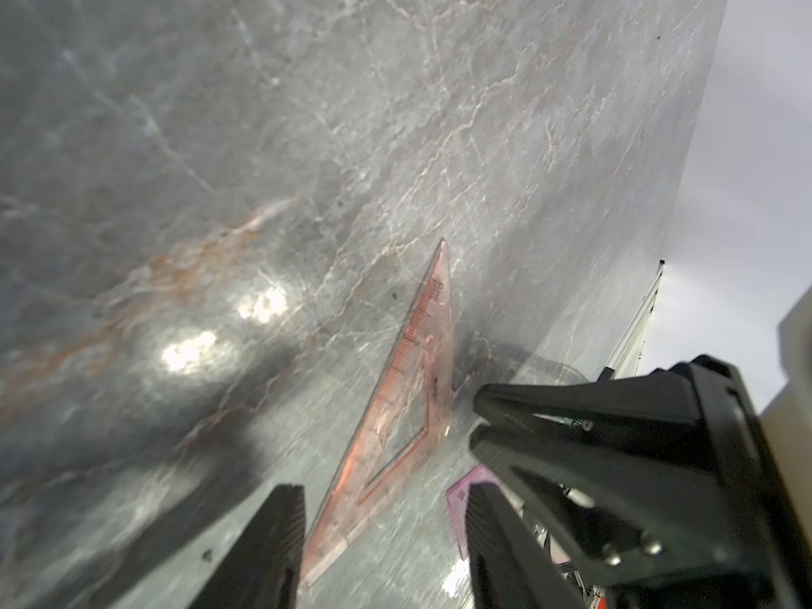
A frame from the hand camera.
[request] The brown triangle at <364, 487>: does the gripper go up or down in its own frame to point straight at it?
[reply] down
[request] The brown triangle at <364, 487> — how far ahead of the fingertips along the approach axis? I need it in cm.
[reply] approximately 2.9 cm
